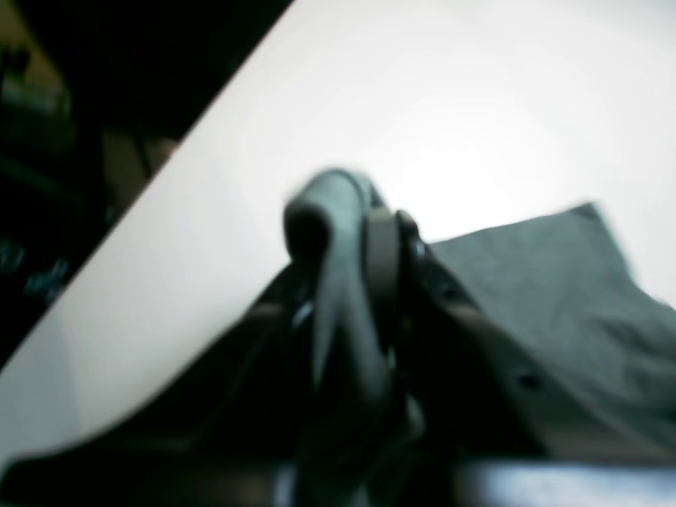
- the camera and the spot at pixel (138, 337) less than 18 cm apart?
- No.
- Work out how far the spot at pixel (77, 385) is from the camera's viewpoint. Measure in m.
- About 0.242 m.
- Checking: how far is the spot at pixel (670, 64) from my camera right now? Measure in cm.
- About 34.2 cm.
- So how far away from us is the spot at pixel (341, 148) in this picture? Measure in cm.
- About 31.1 cm.
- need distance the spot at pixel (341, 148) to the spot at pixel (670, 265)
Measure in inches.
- About 10.3 in.
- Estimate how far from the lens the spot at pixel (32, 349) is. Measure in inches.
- About 9.9 in.
